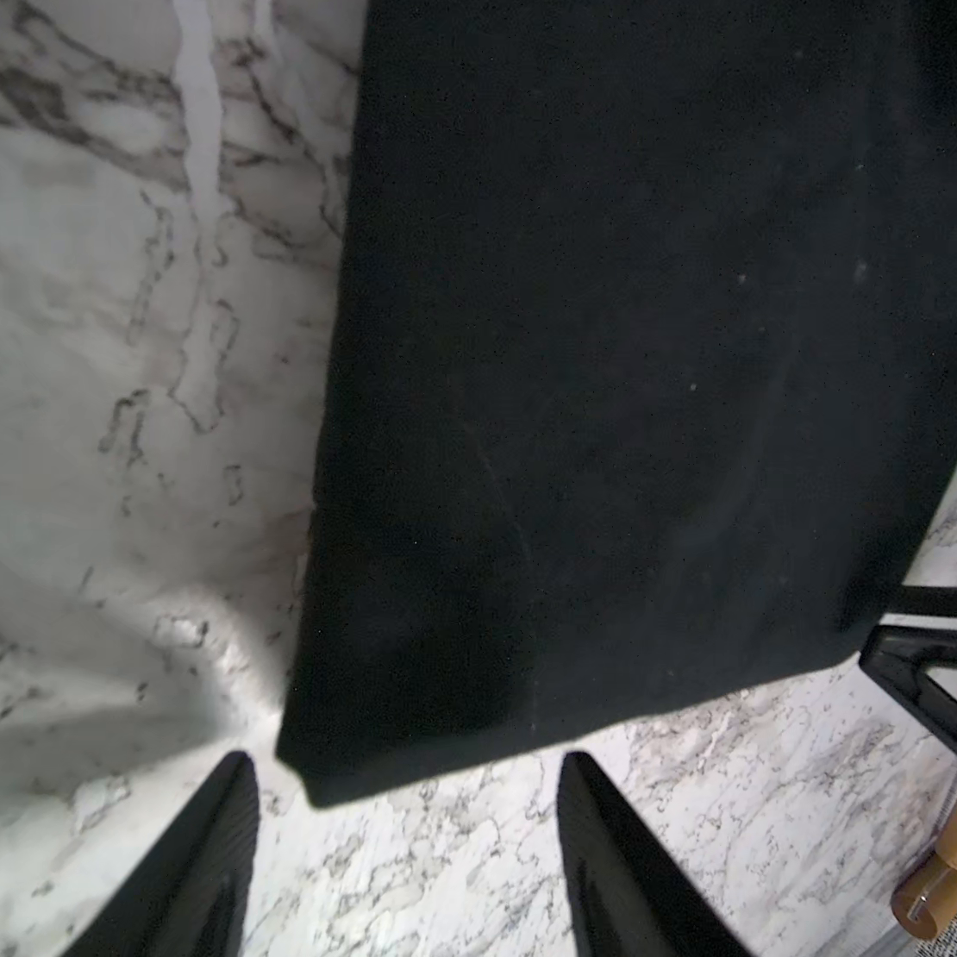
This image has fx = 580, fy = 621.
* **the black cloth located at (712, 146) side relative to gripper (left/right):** Right
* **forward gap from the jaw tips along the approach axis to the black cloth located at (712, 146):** 0.05 m
